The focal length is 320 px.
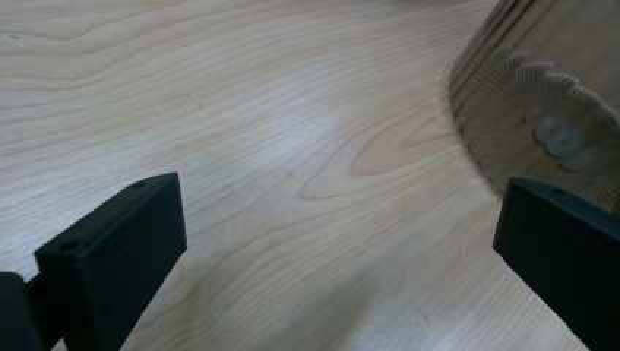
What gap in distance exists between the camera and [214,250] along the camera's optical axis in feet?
0.379

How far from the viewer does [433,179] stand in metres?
0.162

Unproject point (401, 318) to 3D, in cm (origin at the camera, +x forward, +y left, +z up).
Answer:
(12.2, -3.5, -5.5)

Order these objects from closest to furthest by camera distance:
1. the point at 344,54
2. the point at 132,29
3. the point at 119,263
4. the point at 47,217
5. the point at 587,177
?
the point at 119,263, the point at 47,217, the point at 587,177, the point at 132,29, the point at 344,54

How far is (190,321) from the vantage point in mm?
103

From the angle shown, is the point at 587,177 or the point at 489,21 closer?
the point at 587,177

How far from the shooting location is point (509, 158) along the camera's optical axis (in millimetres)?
158

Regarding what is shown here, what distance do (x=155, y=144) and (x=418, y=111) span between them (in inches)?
5.51

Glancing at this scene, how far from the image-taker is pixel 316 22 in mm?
201

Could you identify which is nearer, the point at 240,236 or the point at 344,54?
the point at 240,236

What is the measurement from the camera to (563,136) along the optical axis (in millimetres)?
135

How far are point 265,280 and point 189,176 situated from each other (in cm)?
5.1

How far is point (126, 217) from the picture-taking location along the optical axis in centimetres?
6.2

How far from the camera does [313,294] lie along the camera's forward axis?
0.117 meters

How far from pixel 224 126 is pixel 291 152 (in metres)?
0.033

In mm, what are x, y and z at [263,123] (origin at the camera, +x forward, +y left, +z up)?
(150, 22, 25)

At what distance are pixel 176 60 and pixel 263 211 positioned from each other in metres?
0.089

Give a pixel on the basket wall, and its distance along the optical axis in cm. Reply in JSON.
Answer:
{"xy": [541, 88], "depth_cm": 14.0}
